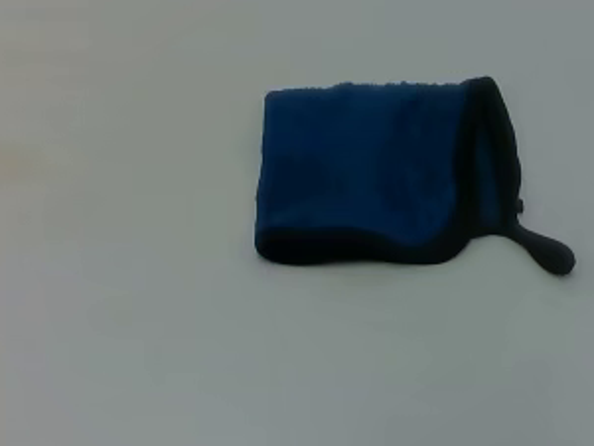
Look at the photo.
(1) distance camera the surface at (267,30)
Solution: 66.8 centimeters
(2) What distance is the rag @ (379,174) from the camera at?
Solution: 57.8 centimeters
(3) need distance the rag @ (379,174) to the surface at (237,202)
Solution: 7.1 centimeters
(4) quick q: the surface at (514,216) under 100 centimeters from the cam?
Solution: Yes
